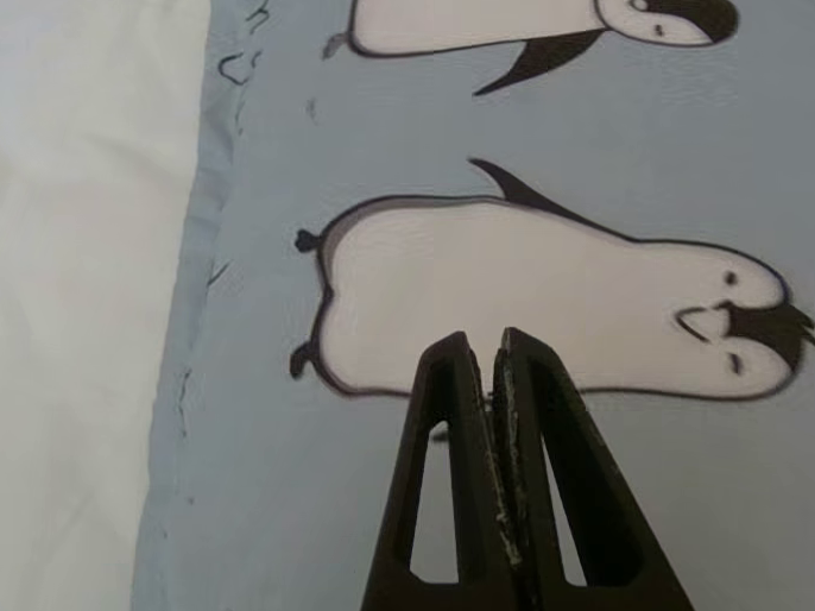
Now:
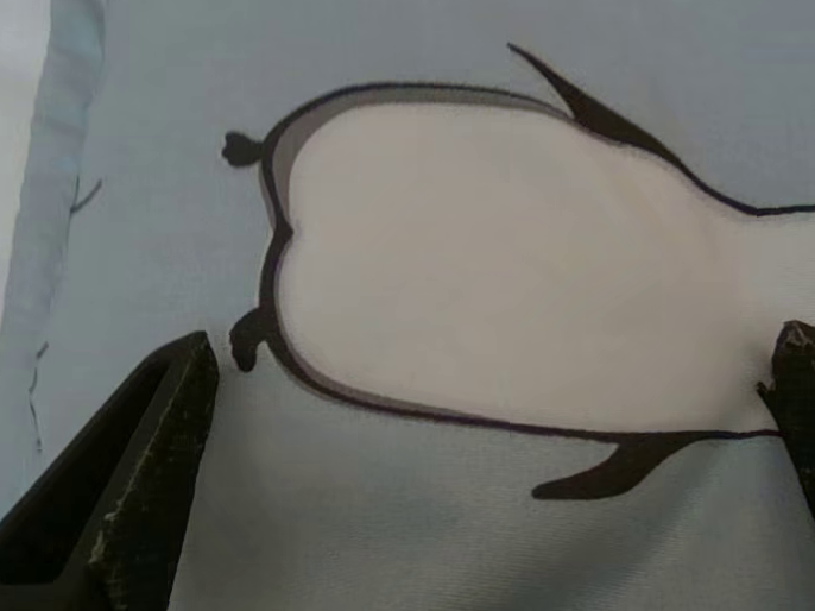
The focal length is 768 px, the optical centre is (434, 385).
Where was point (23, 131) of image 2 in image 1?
[176, 216]
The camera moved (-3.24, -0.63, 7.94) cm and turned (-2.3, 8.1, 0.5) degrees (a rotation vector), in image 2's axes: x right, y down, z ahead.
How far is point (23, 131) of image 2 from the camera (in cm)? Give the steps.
Same point in image 1: (176, 216)
Lens distortion: small
Corrected for the turn = (176, 216) rotated by (2.3, -8.1, -0.5) degrees = (43, 175)
Disparity in y = 175 - 131 = 44 px
Pixels from centre = 175 - 385 = -210 px
Depth = (focal length · move down - pixels from centre · move ahead) / disparity = (768 · (-0.63) - (-210) · 7.94) / 44 = (-483.84 - (-1667.4)) / 44 = 1183.56 / 44 = 26.9 cm
